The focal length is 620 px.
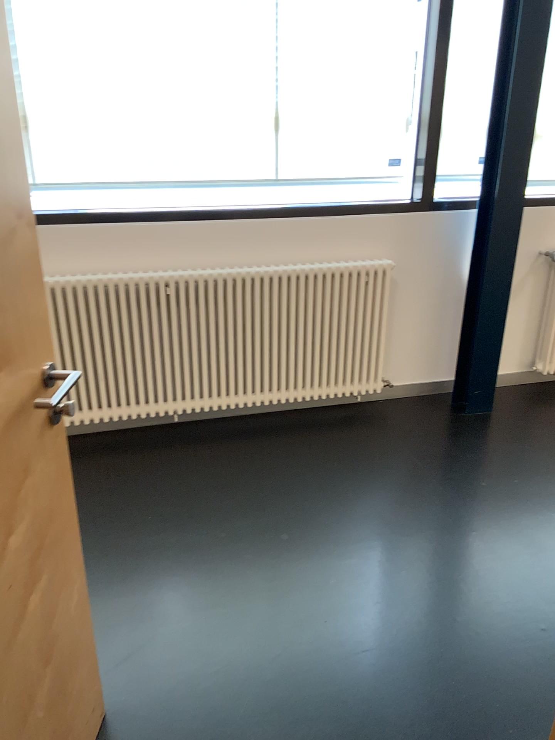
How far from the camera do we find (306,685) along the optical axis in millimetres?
1787

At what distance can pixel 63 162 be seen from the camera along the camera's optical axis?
9.36 ft

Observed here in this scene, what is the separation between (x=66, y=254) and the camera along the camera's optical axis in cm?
286

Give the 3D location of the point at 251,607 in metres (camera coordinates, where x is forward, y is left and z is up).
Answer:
(2.07, 0.08, -0.82)

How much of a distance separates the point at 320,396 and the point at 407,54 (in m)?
1.78

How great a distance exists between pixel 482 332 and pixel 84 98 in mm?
2261

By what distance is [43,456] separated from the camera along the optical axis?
4.15 feet

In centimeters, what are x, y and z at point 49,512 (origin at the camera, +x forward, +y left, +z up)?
(132, 48, -32)

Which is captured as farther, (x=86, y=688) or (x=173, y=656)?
(x=173, y=656)

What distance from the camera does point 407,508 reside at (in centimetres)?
259

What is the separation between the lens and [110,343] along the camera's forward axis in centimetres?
300

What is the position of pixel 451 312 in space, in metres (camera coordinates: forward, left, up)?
(3.50, -0.99, 0.28)

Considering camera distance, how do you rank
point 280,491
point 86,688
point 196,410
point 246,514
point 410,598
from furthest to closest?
point 196,410 → point 280,491 → point 246,514 → point 410,598 → point 86,688

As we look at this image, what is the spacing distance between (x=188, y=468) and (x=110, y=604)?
0.88m

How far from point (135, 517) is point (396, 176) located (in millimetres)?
2118

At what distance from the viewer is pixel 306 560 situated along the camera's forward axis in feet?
7.50

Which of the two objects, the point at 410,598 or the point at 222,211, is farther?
the point at 222,211

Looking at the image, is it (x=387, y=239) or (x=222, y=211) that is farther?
(x=387, y=239)

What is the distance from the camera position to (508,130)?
2865mm

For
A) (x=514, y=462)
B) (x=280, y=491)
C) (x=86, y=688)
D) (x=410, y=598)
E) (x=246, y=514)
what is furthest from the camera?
(x=514, y=462)

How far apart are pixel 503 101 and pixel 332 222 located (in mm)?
951

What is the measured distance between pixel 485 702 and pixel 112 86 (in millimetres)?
2779

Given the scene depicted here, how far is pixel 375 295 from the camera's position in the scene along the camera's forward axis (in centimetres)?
323
